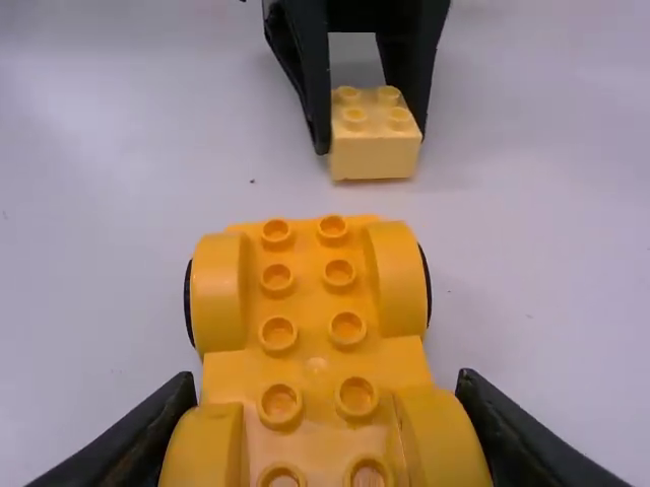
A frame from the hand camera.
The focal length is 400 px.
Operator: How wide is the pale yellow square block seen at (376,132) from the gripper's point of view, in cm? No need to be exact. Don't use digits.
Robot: Three centimetres
